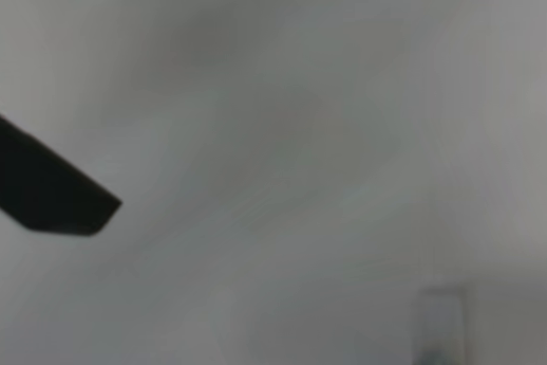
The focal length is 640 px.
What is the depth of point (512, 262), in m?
0.198
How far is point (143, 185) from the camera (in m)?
0.226
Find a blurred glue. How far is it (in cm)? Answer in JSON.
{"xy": [436, 360], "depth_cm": 19.9}
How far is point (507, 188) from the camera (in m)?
0.201
